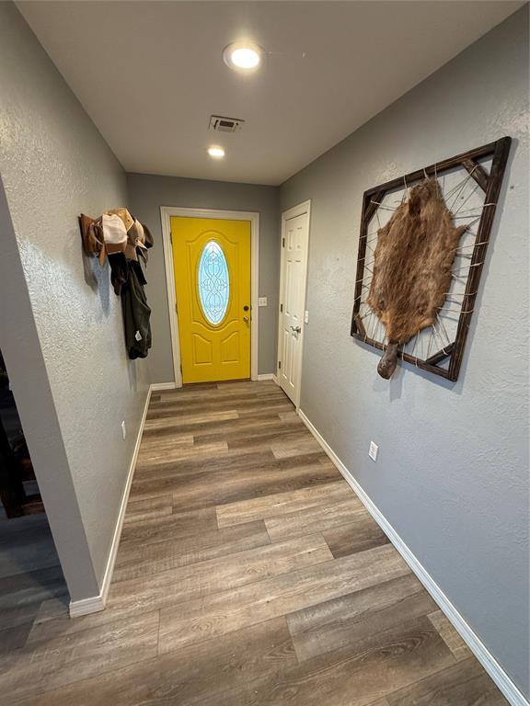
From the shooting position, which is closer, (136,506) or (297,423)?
(136,506)

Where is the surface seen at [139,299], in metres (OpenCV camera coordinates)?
(-0.95, -0.41, 2.19)

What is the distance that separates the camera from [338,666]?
117cm

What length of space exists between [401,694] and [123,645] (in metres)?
1.12

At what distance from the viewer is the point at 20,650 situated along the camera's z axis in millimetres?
1188

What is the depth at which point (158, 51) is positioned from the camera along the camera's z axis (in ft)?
3.79

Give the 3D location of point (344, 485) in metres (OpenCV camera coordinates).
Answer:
(0.59, 0.98, 2.12)

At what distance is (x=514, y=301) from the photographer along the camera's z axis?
3.29 ft

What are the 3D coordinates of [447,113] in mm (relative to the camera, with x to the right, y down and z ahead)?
(769, -1009, 1213)

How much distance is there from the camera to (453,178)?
1.21m

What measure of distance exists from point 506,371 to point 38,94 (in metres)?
2.00

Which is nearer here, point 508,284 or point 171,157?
point 508,284

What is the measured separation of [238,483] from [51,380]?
1.51m

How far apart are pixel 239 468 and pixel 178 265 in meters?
2.28

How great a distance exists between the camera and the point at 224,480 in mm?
2146

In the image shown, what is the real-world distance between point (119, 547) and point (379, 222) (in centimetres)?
237

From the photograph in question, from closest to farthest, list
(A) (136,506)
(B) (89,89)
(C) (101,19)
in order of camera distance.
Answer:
(C) (101,19), (B) (89,89), (A) (136,506)

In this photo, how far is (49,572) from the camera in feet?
4.86

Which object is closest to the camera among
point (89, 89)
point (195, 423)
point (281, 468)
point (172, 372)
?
point (89, 89)

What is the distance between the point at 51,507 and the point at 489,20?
7.90 ft

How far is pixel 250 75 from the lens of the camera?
4.25ft

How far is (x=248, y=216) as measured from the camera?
3.28m
